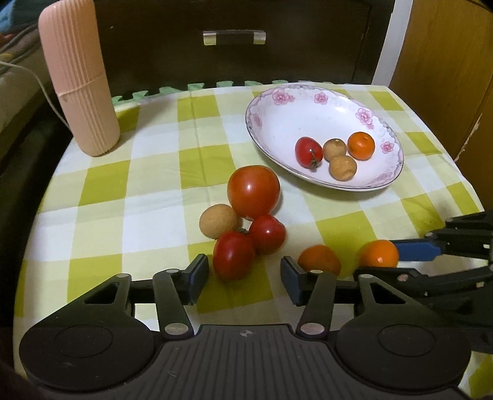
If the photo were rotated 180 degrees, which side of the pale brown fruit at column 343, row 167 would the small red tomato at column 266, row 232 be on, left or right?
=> Right.
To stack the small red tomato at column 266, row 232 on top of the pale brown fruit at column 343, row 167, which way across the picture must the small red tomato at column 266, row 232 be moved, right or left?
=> Right.
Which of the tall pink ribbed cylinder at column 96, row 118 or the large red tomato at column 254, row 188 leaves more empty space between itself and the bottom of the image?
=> The tall pink ribbed cylinder.
